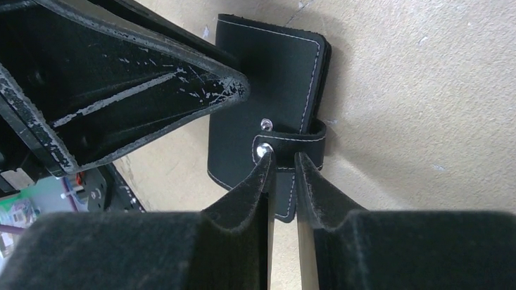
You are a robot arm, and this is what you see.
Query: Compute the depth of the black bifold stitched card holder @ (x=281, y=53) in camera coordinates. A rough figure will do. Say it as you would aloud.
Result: Fifteen centimetres.
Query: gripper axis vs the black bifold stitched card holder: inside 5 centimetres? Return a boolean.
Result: True
